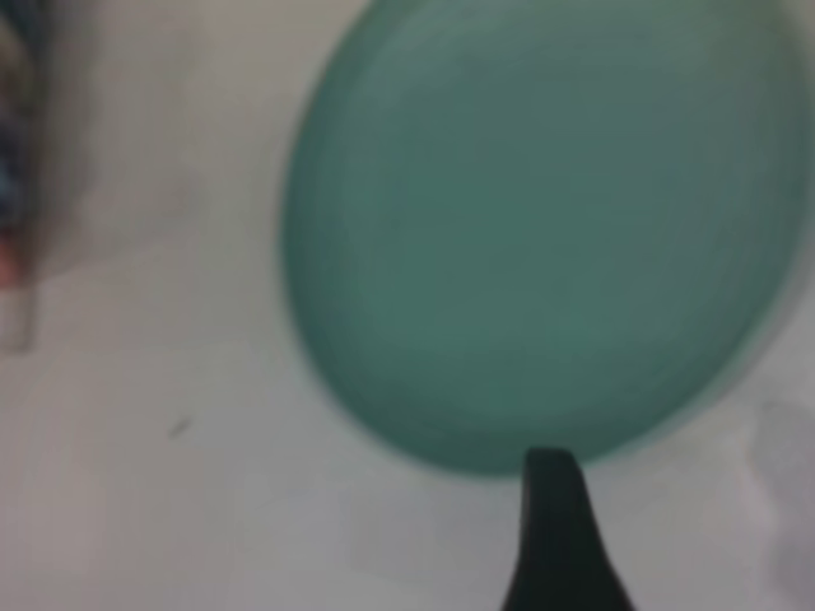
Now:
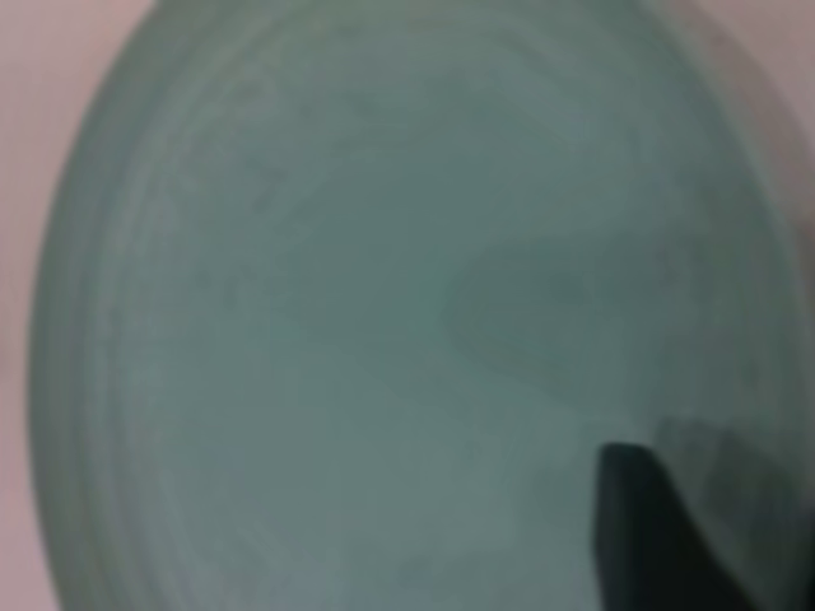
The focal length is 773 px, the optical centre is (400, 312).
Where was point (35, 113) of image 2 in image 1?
[272, 42]
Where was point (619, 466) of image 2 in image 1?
on the gripper
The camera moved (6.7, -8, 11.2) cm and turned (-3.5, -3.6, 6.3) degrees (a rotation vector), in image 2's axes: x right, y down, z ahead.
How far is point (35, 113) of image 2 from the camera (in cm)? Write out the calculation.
Match in image 1: (272, 42)
Lens distortion: small
Corrected for the turn = (272, 42) rotated by (3.5, 3.6, -6.3) degrees = (287, 4)
Parallax in x = 287 - 35 = 252 px
Pixels from centre = 287 - 400 = -113 px
Depth = (focal length * move right - pixels from centre * move ahead) / parallax = (773 * 6.7 - (-113) * 11.2) / 252 = (5179.1 - (-1265.6)) / 252 = 6444.7 / 252 = 25.6 cm
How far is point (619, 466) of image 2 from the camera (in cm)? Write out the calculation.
Match in image 1: it moves with the camera, so can't triangulate
Depth ~ 11.6 cm
